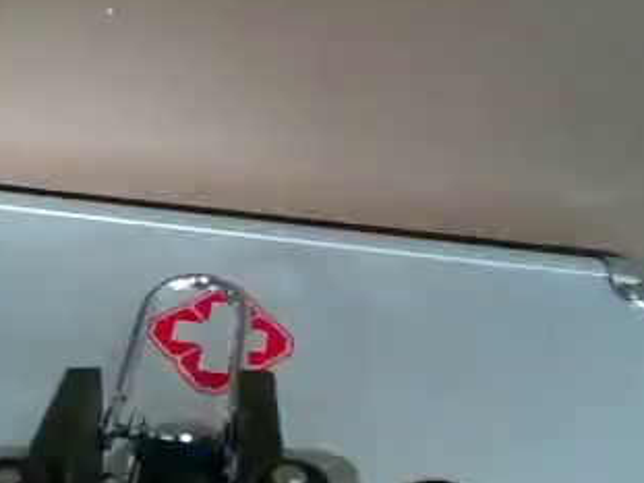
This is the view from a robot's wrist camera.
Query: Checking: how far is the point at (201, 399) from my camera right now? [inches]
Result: ~7.2 inches
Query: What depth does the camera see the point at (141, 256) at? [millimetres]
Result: ~218 millimetres
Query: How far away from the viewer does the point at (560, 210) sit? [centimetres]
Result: ~23.8 centimetres
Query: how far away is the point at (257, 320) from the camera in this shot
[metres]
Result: ~0.204 metres
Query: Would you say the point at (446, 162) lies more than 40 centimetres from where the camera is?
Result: no
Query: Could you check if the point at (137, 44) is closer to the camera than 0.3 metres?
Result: yes
